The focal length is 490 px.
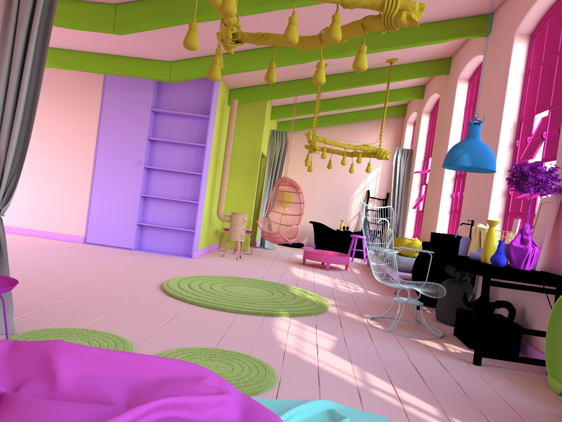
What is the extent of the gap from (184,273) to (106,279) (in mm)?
1260

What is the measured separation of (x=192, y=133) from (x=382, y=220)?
21.1ft

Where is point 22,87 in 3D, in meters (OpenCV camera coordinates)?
(-1.78, -0.89, 3.35)

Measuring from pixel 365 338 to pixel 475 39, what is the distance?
545 cm

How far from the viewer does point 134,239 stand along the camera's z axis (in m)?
8.02

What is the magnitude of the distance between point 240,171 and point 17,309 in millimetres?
6587

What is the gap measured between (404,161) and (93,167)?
22.2 ft

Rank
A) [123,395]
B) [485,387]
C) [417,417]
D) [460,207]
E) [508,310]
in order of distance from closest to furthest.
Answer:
1. [123,395]
2. [417,417]
3. [485,387]
4. [508,310]
5. [460,207]

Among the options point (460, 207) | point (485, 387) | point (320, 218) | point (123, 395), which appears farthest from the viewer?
point (320, 218)

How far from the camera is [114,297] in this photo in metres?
4.65

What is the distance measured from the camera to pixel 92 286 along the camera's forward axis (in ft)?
16.3

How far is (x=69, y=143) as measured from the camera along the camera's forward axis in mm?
8052

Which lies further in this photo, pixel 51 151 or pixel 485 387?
pixel 51 151

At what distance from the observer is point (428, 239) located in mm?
8754

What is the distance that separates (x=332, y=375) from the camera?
10.8ft

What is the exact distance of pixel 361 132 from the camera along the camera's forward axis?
43.1 feet

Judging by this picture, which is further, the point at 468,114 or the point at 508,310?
the point at 468,114

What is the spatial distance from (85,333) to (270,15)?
14.1ft

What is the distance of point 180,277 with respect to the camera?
588 cm

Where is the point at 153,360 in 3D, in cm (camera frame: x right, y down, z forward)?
(-48, 55, 185)

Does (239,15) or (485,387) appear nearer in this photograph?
(485,387)

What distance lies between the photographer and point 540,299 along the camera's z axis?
14.5ft

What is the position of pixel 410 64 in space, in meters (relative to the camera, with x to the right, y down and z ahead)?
(2.37, -2.77, 8.89)
